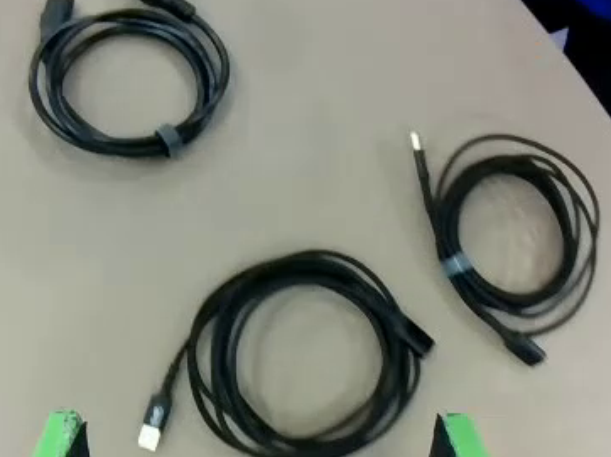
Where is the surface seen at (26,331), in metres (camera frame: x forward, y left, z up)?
(0.377, 0.187, -0.068)

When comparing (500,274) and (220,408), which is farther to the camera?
(500,274)

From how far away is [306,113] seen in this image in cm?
45.6

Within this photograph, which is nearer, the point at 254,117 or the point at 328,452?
the point at 328,452

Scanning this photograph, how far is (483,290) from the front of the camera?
42.3 centimetres

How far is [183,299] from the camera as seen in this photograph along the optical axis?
0.403 metres

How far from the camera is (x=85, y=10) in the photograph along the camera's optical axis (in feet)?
1.479

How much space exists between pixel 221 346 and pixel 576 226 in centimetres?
29.7

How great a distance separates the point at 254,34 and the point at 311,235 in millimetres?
169

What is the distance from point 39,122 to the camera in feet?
1.374

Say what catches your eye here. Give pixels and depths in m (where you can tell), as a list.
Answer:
- black power cable [129, 75]
- thin black coil [517, 241]: 0.460 m
- dark-brown coil [297, 353]: 0.406 m

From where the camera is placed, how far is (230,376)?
37.8 centimetres

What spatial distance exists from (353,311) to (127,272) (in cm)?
15.8

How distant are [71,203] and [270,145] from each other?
0.149 metres

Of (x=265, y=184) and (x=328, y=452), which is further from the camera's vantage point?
(x=265, y=184)

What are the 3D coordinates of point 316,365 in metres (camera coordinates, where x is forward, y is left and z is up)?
(0.406, -0.008, -0.092)

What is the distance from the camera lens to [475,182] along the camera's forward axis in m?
0.448

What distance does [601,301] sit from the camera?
0.461m
